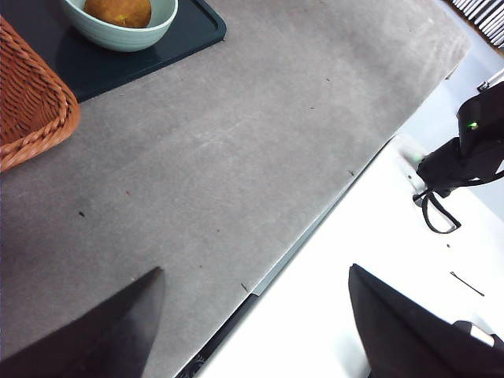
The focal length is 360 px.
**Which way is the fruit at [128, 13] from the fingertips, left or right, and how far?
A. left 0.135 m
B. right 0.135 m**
A.

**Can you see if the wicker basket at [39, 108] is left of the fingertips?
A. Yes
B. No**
A.

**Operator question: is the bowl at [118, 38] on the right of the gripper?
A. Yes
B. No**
B.

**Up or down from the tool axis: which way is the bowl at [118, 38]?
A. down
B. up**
B.

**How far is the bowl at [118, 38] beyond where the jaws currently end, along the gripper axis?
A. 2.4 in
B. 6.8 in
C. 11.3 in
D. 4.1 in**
C.

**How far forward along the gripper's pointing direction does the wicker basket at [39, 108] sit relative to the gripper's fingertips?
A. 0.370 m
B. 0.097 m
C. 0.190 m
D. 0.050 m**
C.

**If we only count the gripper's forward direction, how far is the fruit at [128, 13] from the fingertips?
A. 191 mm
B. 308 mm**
B.

